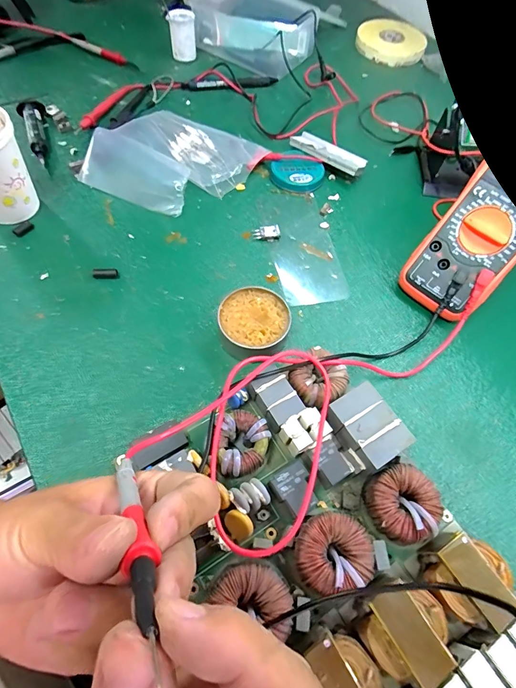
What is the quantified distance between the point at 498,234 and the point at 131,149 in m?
0.39

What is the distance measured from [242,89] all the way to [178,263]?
1.066 feet

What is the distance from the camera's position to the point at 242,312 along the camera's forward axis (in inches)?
13.32

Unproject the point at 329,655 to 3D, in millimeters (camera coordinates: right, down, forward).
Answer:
(40, 176, 216)

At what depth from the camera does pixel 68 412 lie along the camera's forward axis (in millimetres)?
309

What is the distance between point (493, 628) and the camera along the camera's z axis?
0.753 ft

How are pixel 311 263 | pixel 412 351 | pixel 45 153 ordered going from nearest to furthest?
pixel 412 351 → pixel 311 263 → pixel 45 153

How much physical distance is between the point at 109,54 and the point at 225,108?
19.7 cm

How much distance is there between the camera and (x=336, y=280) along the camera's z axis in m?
0.39

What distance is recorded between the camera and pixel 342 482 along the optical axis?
0.29 metres

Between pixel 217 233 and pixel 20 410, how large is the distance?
25.3 centimetres

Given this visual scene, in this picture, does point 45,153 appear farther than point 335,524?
Yes

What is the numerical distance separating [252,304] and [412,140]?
0.36 m

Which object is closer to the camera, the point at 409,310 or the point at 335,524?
the point at 335,524

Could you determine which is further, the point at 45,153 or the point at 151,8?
the point at 151,8

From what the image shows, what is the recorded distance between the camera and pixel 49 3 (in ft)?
2.01

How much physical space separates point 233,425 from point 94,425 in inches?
4.54

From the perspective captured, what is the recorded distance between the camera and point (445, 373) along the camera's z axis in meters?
0.35

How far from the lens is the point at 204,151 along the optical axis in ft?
1.53

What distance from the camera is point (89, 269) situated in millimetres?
379

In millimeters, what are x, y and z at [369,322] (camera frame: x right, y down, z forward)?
(109, -21, 372)

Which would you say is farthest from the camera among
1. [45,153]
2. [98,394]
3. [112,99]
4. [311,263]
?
[112,99]

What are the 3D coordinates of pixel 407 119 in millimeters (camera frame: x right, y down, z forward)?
(209, -313, 530)
